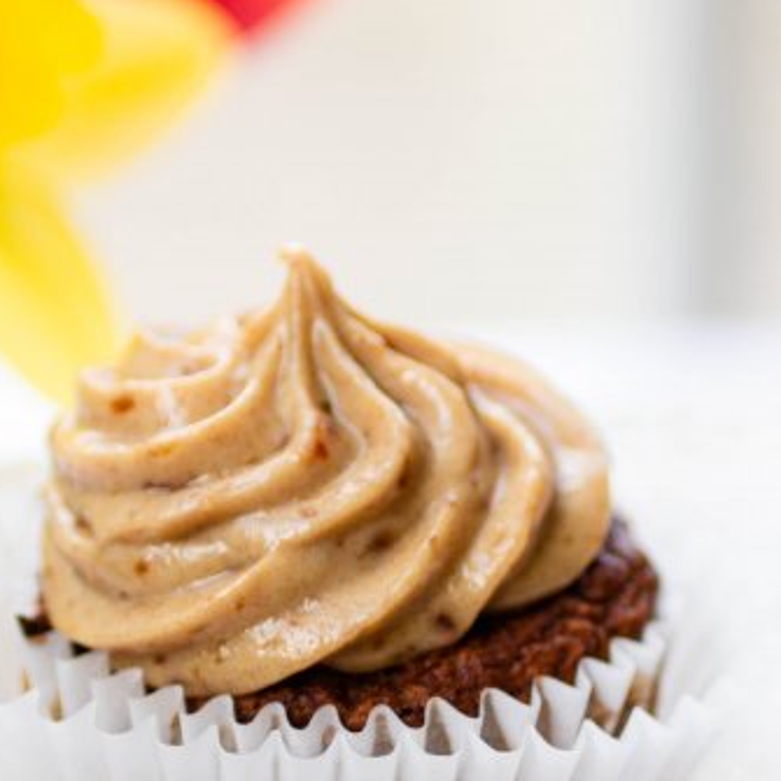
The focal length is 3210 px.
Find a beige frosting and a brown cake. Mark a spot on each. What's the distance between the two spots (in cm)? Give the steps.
Beige frosting: pixel (308, 495), depth ~ 31.4 cm
Brown cake: pixel (488, 646), depth ~ 31.6 cm
Gap across the image ~ 2.3 cm
Depth gap = 31.6 - 31.4 = 0.2 cm
Straight-line distance = sqrt(gap across the image**2 + depth gap**2) = sqrt(2.3**2 + 0.2**2) = 2.3 cm
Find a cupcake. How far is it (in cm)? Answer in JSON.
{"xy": [320, 665], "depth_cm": 31.4}
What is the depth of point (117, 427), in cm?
32.6
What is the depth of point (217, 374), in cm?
32.3
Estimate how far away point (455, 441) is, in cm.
31.7
